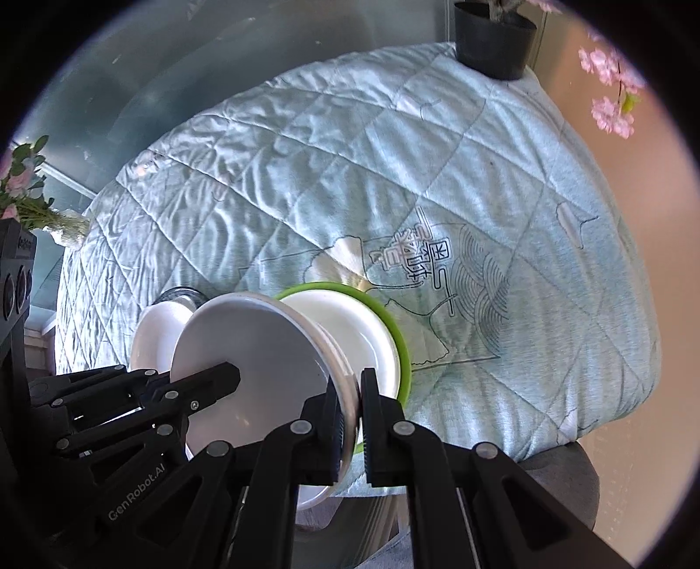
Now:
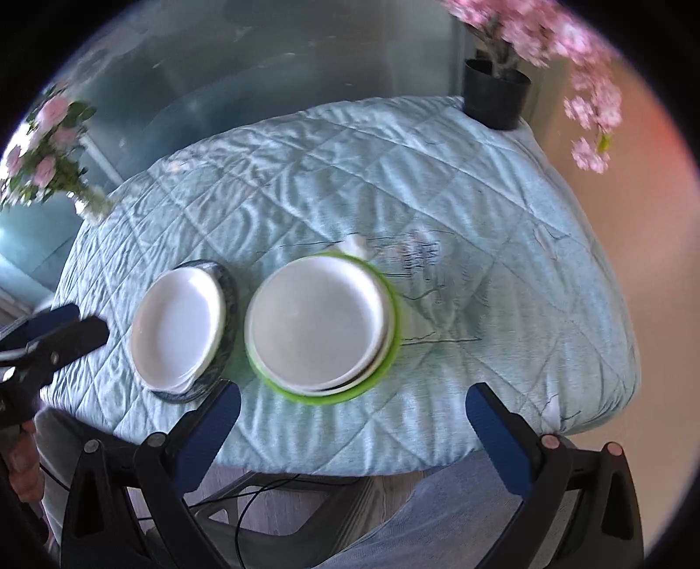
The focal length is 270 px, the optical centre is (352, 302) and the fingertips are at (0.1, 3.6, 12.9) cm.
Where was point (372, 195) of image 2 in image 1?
[361, 181]
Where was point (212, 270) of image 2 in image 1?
[192, 302]
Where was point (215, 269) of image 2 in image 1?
[195, 299]
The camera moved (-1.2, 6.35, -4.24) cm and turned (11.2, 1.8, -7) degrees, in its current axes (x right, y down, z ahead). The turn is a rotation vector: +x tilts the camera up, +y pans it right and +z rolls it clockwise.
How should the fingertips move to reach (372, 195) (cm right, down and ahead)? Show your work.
Match in image 1: (361, 181)
Lens distortion: small
Corrected for the turn = (361, 181) rotated by (-11.2, -1.8, 7) degrees = (363, 241)
Parallax in y = 241 - 195 = 46 px
Pixels from centre = 241 - 302 = -61 px
Depth = (focal length × move down - pixels from centre × move ahead) / parallax = (270 × 6.35 - (-61) × (-4.24)) / 46 = (1714.5 - 258.64) / 46 = 1455.86 / 46 = 31.6 cm
Right of the camera ≈ 2.5 cm
Down from the camera ≈ -13.3 cm
Offset = (right, down, depth) - fingertips = (2.5, -13.3, 31.6) - (0.1, 3.6, 12.9) = (2.4, -16.9, 18.7) cm
If I closed now, would that point be between the fingertips? no
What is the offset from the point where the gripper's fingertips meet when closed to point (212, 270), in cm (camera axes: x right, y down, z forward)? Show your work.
Match in image 1: (192, 302)
Lens distortion: noticeable, but triangulation still works here
Corrected for the turn = (192, 302) rotated by (-11.2, -1.8, 7) degrees = (176, 335)
Parallax in y = 335 - 270 = 65 px
Pixels from centre = 335 - 302 = 33 px
Depth = (focal length × move down - pixels from centre × move ahead) / parallax = (270 × 6.35 - 33 × (-4.24)) / 65 = (1714.5 - (-139.92)) / 65 = 1854.42 / 65 = 28.5 cm
Right of the camera ≈ -16.4 cm
Down from the camera ≈ -3.8 cm
Offset = (right, down, depth) - fingertips = (-16.4, -3.8, 28.5) - (0.1, 3.6, 12.9) = (-16.5, -7.4, 15.6) cm
If I closed now, would that point be between the fingertips? no
